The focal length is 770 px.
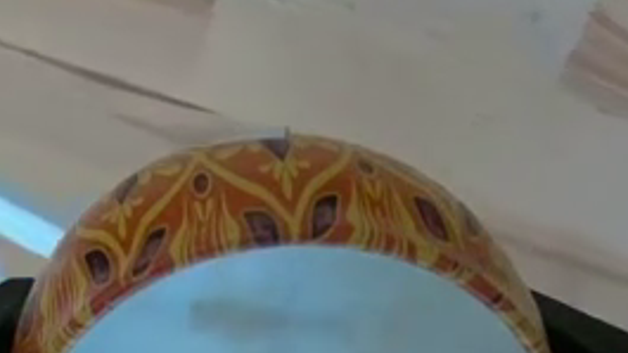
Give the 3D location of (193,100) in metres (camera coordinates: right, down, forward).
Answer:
(-0.048, -0.030, 0.300)

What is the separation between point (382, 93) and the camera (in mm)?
295

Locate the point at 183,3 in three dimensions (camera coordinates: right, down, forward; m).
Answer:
(-0.051, -0.067, 0.292)

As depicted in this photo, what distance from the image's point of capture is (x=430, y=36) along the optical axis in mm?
289

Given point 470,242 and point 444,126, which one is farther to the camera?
point 444,126

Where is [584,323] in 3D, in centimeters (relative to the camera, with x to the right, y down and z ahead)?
(3.1, 1.7, 9.5)

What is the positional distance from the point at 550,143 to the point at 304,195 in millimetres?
234

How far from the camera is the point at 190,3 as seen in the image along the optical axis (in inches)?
11.48

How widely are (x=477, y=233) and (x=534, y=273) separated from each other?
230mm

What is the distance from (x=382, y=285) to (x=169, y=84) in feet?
0.76

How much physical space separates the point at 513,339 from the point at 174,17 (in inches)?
9.24

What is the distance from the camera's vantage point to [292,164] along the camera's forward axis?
0.08m

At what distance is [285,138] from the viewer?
3.42 inches

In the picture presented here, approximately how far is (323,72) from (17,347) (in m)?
0.22

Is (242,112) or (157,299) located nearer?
(157,299)

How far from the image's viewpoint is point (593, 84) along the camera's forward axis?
0.29 meters

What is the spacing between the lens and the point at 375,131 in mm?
297

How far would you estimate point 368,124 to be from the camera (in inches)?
11.70

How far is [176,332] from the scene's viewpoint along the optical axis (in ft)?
0.26

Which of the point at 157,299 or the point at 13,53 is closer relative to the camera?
the point at 157,299
